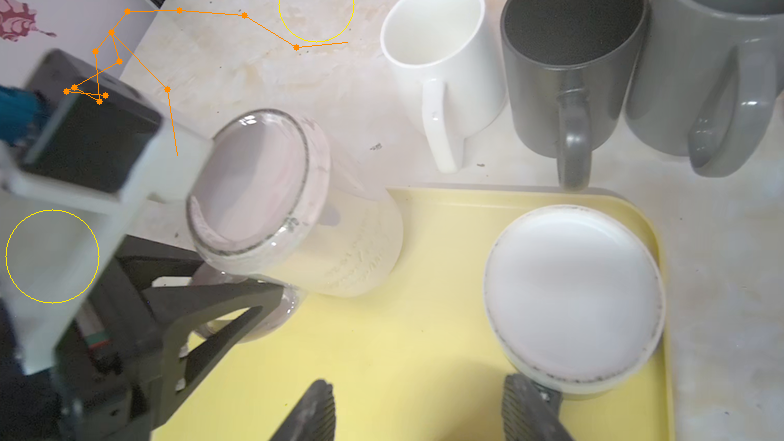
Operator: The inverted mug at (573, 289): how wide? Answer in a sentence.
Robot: A grasp on the inverted mug at (573, 289) requires a jaw opening of about 6.7 cm.
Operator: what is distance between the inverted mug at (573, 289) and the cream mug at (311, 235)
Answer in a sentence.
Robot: The distance of the inverted mug at (573, 289) from the cream mug at (311, 235) is about 12.1 cm.
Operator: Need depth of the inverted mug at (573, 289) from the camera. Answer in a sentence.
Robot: The camera is separated from the inverted mug at (573, 289) by 13.9 cm.
